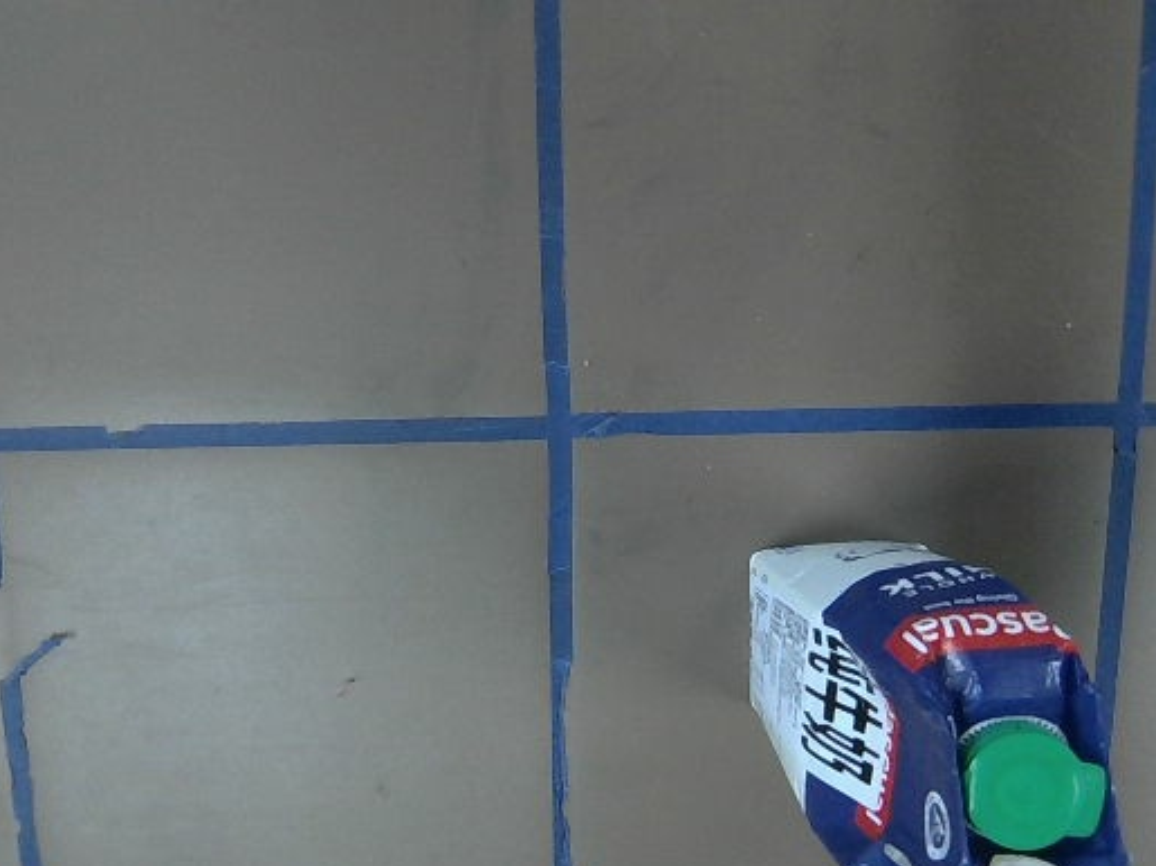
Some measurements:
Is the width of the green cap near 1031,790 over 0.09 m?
No.

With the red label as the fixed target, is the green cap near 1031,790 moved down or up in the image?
Up.

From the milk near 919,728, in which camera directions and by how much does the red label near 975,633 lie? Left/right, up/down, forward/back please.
Right by 0.016 m, up by 0.025 m, forward by 0.002 m.

